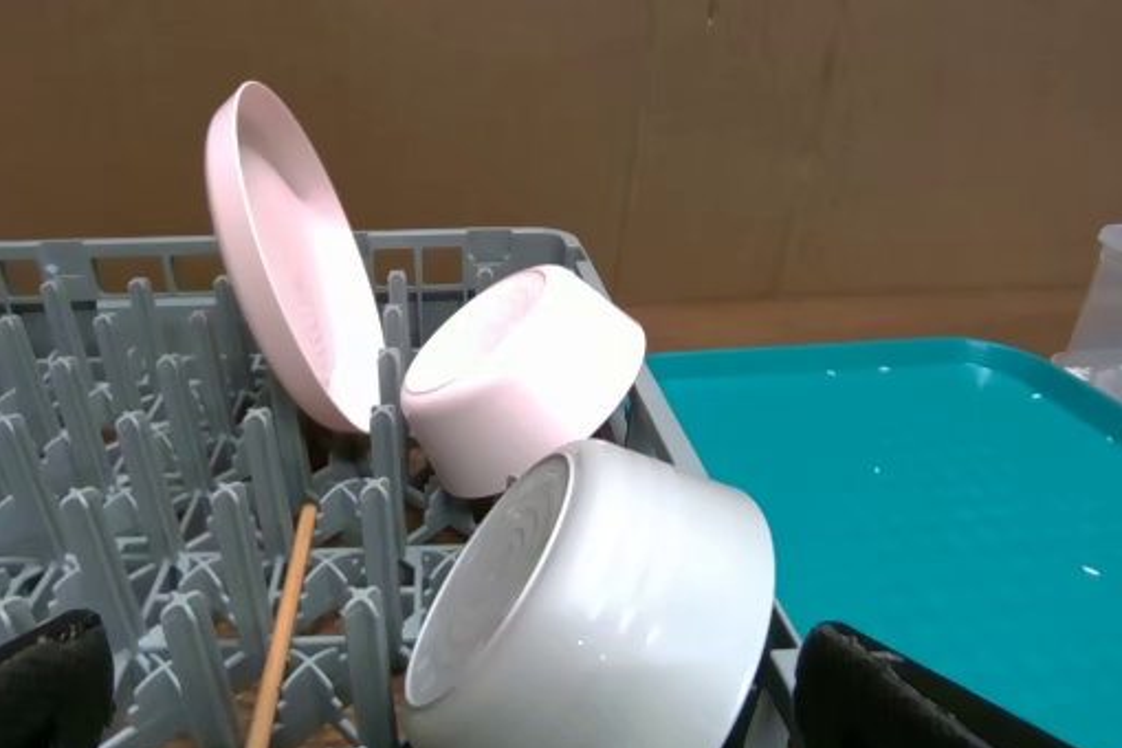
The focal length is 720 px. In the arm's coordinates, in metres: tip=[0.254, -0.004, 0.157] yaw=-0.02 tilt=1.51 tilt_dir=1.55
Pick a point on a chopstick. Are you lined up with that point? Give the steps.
Chopstick: at (276, 647)
Going straight down, the gripper lands: below the image
Error right in the image ~ -0.068 m
Error up in the image ~ 0.119 m
Image right, in the arm's axes = (cos(yaw), sin(yaw)) = (cos(-0.02), sin(-0.02)) = (1.000, -0.020)
Image up, in the arm's axes = (-sin(yaw), cos(yaw)) = (0.020, 1.000)
Move = error right * image right + error up * image up = -0.068 * (1.000, -0.020) + 0.119 * (0.020, 1.000) = (-0.066, 0.120) m
Target = tip + move = (0.254, -0.004) + (-0.066, 0.120) = (0.188, 0.116) m
Distance to move = sqrt((-0.066)**2 + 0.120**2) = 0.137 m
Lined up (within 0.02 m)? 0.137 >= 0.02, so no
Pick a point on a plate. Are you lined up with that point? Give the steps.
Plate: at (291, 251)
Going straight down, the gripper lands: below the image
Error right in the image ~ -0.095 m
Error up in the image ~ 0.322 m
Image right, in the arm's axes = (cos(yaw), sin(yaw)) = (cos(-0.02), sin(-0.02)) = (1.000, -0.020)
Image up, in the arm's axes = (-sin(yaw), cos(yaw)) = (0.020, 1.000)
Move = error right * image right + error up * image up = -0.095 * (1.000, -0.020) + 0.322 * (0.020, 1.000) = (-0.089, 0.324) m
Target = tip + move = (0.254, -0.004) + (-0.089, 0.324) = (0.165, 0.320) m
Distance to move = sqrt((-0.089)**2 + 0.324**2) = 0.336 m
Lined up (within 0.02 m)? 0.336 >= 0.02, so no
